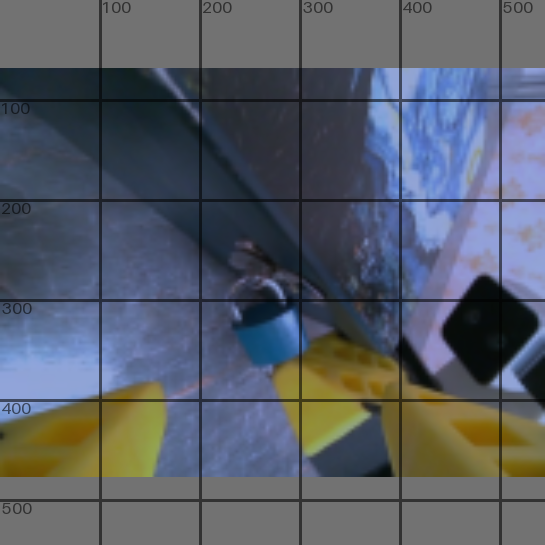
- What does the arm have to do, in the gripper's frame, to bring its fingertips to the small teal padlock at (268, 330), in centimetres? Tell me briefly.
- 0.2 centimetres left, 0.1 centimetres up and 3.0 centimetres forward, gripper frame.
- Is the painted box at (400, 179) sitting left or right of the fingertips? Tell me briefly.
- Going by the photo, right.
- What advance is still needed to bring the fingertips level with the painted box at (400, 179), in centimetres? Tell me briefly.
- 4.4 centimetres from the fingertips.
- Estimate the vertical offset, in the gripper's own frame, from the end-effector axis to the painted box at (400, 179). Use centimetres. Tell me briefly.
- 5.2 centimetres up in the wrist view.
